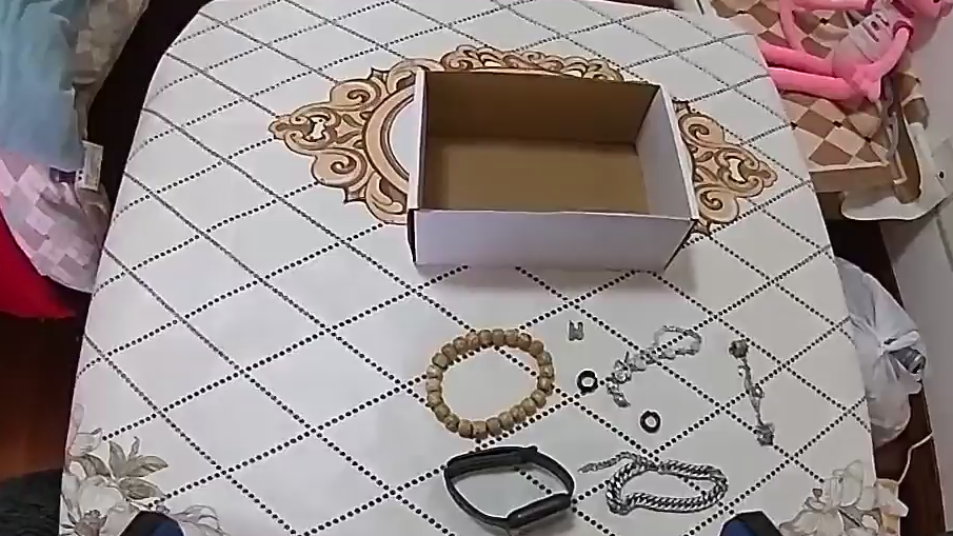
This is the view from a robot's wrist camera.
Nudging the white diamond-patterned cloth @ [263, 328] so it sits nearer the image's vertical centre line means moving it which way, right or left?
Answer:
right
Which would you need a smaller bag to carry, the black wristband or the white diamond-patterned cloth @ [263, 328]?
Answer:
the black wristband
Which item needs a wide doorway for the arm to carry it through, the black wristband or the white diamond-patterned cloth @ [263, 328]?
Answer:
the white diamond-patterned cloth
